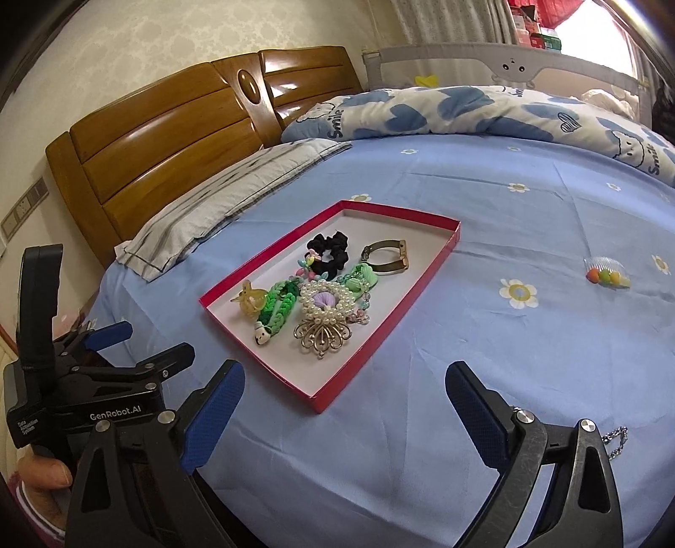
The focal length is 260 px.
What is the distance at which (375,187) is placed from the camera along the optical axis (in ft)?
1.640

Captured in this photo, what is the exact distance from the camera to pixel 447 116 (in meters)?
0.691

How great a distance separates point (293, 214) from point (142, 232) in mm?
509

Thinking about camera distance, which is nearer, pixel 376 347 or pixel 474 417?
pixel 474 417

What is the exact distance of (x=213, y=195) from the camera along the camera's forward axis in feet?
1.820

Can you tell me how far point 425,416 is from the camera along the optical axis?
6.48 inches

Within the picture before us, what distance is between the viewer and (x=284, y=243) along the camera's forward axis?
0.366 metres

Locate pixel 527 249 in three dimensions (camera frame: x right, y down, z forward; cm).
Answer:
(24.0, -5.2, 27.4)

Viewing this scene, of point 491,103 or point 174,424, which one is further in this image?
point 491,103

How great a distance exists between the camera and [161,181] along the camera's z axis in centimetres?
69.2

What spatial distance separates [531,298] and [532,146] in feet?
2.236

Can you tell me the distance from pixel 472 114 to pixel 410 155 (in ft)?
1.100

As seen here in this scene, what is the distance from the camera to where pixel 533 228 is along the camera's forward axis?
29.9cm

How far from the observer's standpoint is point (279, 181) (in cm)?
64.9

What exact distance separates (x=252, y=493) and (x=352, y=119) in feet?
3.402

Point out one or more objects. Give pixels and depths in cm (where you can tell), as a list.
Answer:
- pearl band (327, 302)
- rolled blue-and-white quilt (484, 112): 61.5 cm
- green braided bracelet (280, 305)
- gold brooch (322, 334): 23.2 cm
- shallow red tray (252, 269): 33.7 cm
- striped pillow (236, 194): 57.7 cm

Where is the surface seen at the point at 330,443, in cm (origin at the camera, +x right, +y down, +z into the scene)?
(-0.9, 11.2, 16.4)

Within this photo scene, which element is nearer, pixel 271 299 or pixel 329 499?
pixel 329 499
